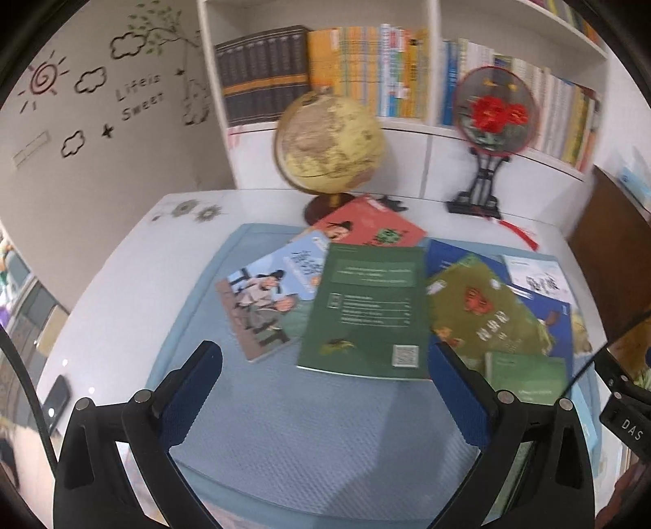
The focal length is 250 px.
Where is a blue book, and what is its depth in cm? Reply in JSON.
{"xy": [451, 90], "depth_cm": 37.6}
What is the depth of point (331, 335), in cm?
32.4
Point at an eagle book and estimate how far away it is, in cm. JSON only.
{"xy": [367, 326], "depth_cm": 32.6}
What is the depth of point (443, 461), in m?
0.203
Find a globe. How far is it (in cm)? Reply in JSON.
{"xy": [328, 142], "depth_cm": 34.2}
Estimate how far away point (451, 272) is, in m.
0.366
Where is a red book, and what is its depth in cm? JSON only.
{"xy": [365, 221], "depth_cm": 48.4}
